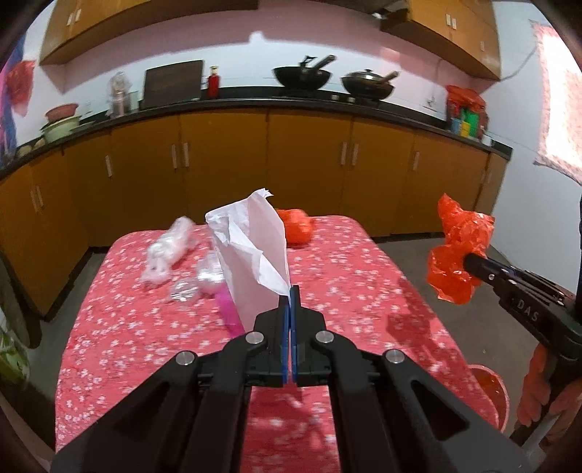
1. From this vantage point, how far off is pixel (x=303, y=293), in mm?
It's roughly 314 mm from the lens.
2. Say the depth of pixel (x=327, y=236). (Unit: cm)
It's 44.1 cm away.
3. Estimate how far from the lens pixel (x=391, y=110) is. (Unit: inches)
I'd say 53.2 in.
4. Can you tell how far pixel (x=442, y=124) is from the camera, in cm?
Somewhere near 144.4 cm.
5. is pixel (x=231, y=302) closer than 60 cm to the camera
Yes
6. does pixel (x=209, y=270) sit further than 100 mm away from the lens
Yes
